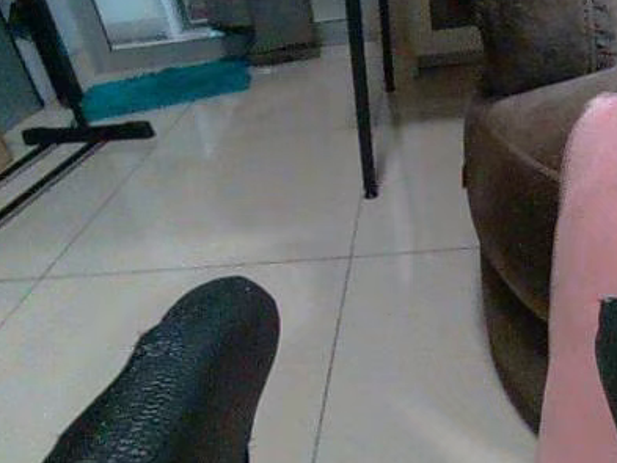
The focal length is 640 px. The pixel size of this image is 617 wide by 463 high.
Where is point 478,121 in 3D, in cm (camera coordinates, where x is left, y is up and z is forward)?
(-16.1, 10.4, 59.9)

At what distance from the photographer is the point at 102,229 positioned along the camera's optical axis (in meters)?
1.252

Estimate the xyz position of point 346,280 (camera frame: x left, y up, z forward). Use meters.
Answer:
(-0.059, -0.074, 0.976)

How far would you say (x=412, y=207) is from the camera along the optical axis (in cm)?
111.4

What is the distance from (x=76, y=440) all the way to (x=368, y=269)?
0.933 meters

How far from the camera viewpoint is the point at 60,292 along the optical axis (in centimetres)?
109.7

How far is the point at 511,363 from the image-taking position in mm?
686

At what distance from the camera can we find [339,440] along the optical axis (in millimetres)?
730

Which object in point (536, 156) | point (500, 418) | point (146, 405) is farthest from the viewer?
point (500, 418)

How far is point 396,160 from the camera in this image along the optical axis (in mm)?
1277

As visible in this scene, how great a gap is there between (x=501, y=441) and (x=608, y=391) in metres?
0.640

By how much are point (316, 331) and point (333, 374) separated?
8.7 cm

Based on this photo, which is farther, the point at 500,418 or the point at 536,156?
the point at 500,418

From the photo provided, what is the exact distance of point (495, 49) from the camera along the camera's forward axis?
552 millimetres

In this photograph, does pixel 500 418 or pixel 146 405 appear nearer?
pixel 146 405

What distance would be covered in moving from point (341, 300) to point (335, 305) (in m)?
0.014

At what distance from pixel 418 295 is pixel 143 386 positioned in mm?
863

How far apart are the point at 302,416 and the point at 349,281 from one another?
25.8 centimetres

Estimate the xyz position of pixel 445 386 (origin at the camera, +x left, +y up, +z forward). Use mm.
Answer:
(-166, -189, 760)

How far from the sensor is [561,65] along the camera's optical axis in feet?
1.751

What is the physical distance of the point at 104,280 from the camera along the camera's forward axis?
1104 millimetres

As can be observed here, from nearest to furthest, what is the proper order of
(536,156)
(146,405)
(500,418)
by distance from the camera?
(146,405)
(536,156)
(500,418)
